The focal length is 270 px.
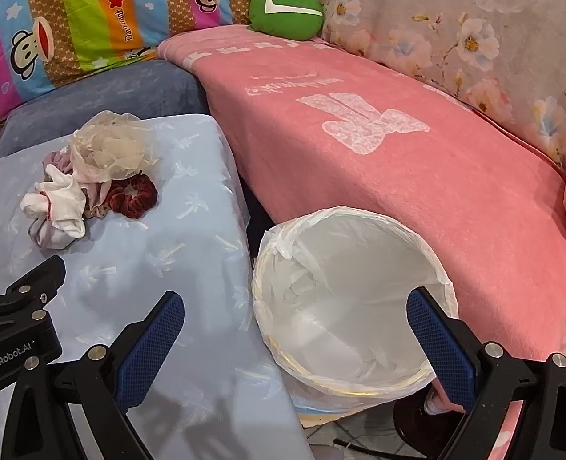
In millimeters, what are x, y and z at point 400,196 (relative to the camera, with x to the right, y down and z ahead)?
(169, -47, 370)

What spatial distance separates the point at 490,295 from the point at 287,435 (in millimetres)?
296

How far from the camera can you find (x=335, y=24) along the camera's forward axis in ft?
3.090

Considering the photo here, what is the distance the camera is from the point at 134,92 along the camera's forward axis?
0.663 metres

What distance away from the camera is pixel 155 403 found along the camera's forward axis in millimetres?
201

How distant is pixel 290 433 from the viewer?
0.203m

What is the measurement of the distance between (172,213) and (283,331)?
0.835 ft

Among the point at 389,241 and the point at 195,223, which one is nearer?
the point at 195,223

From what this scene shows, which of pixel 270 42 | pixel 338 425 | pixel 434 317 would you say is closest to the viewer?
pixel 434 317

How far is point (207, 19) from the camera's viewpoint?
2.944 feet

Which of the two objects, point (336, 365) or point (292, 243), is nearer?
point (292, 243)

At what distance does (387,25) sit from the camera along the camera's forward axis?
0.773 meters

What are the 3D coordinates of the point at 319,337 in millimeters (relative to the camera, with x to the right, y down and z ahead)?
(66, 200, 481)

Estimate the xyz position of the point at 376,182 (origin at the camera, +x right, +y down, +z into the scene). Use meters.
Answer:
(0.139, -0.070, 0.388)

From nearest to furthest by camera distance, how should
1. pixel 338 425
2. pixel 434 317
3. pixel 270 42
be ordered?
1. pixel 434 317
2. pixel 338 425
3. pixel 270 42

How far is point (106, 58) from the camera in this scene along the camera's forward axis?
0.752 metres

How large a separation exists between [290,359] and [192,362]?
0.095 m

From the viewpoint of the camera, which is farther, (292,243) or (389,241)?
(389,241)

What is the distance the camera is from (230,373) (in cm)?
23.5

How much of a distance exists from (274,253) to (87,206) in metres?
0.278

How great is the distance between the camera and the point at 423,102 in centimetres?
64.8

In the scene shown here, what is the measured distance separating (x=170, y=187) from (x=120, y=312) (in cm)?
20.5

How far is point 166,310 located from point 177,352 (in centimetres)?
17.9
